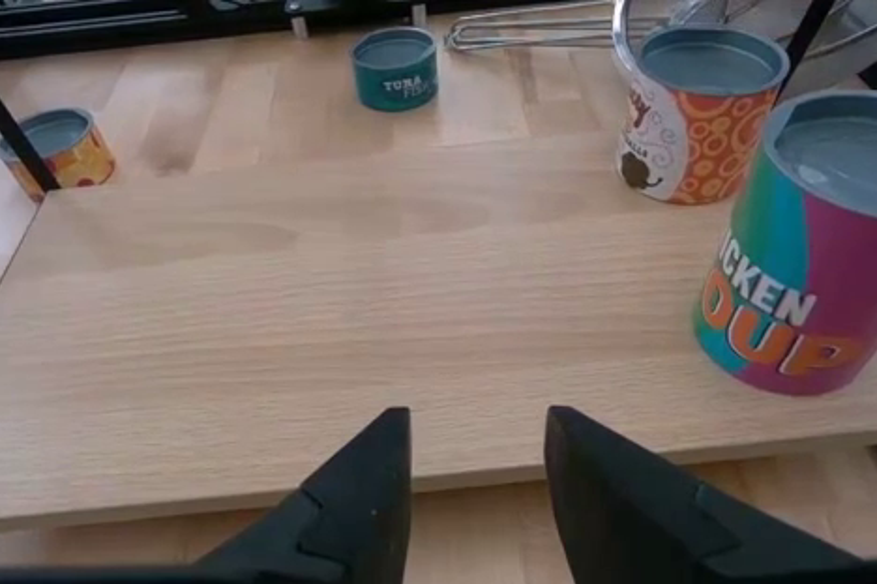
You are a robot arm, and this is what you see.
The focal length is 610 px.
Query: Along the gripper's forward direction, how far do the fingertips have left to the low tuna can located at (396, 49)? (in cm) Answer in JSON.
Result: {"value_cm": 40.5}
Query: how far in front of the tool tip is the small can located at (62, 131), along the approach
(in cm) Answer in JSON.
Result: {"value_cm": 33.6}
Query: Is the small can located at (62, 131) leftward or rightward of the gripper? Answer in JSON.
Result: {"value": "left"}
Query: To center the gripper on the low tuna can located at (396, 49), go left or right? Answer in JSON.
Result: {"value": "left"}
